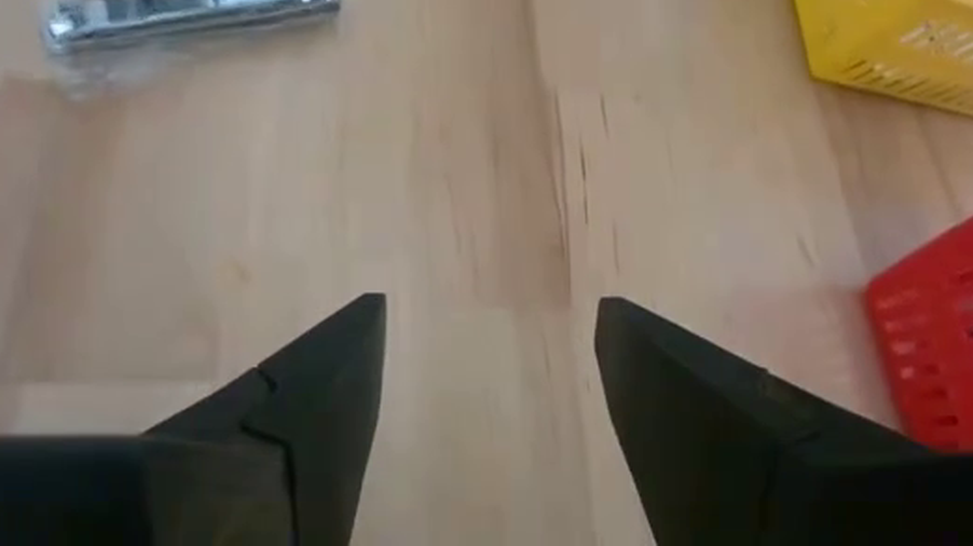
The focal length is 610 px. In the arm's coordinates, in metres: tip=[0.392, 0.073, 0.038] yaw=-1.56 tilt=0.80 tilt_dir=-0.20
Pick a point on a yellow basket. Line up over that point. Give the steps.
Yellow basket: pixel (912, 40)
Where the gripper would land: (443, 367)
Offset right in the image ≈ 0.149 m
Offset up in the image ≈ 0.106 m
Image right, in the arm's axes = (cos(yaw), sin(yaw)) = (cos(-1.56), sin(-1.56)) = (0.011, -1.000)
Image up, in the arm's axes = (-sin(yaw), cos(yaw)) = (1.000, 0.011)
Move = offset right * image right + offset up * image up = 0.149 * (0.011, -1.000) + 0.106 * (1.000, 0.011) = (0.108, -0.148) m
New position = tip + move = (0.392, 0.073) + (0.108, -0.148) = (0.500, -0.075) m
Distance to move = sqrt(0.108^2 + (-0.148)^2) = 0.183 m
Already lined up (within 0.02 m)? 0.183 >= 0.02, so no
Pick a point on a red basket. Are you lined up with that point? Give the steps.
Red basket: pixel (959, 300)
Where the gripper would land: (443, 367)
Offset right in the image ≈ 0.136 m
Offset up in the image ≈ 0.019 m
Image right, in the arm's axes = (cos(yaw), sin(yaw)) = (cos(-1.56), sin(-1.56)) = (0.011, -1.000)
Image up, in the arm's axes = (-sin(yaw), cos(yaw)) = (1.000, 0.011)
Move = offset right * image right + offset up * image up = 0.136 * (0.011, -1.000) + 0.019 * (1.000, 0.011) = (0.020, -0.136) m
New position = tip + move = (0.392, 0.073) + (0.020, -0.136) = (0.412, -0.063) m
Distance to move = sqrt(0.020^2 + (-0.136)^2) = 0.137 m
Lined up (within 0.02 m)? 0.137 >= 0.02, so no
